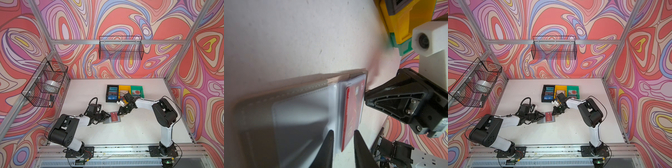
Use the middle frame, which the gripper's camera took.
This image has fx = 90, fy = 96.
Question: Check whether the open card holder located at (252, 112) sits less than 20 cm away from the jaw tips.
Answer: Yes

